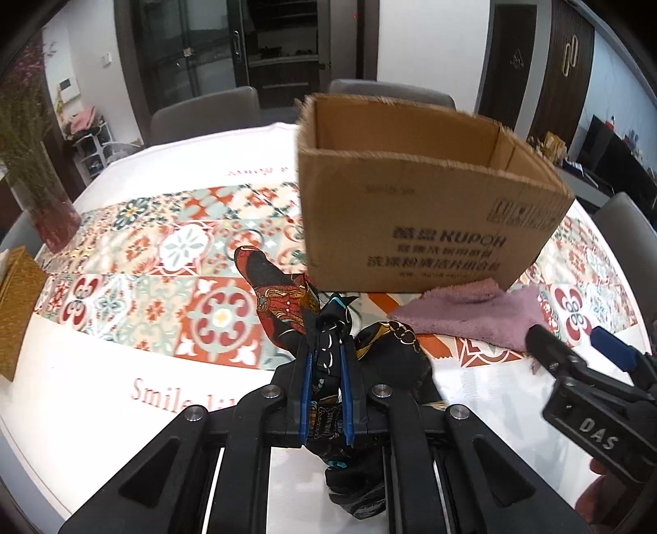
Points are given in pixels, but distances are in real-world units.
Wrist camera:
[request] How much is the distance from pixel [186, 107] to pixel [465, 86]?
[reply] Roughly 1381 millimetres in a straight line.
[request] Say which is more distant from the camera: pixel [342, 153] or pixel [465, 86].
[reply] pixel [465, 86]
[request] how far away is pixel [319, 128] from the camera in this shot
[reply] Estimated at 244 millimetres.
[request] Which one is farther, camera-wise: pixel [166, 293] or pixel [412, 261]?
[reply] Pixel [166, 293] is deeper.
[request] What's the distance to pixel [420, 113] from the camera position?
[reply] 219 millimetres from the camera.
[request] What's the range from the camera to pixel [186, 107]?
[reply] About 531 millimetres.
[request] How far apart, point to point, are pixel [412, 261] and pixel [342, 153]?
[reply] Straight line: 114 millimetres.
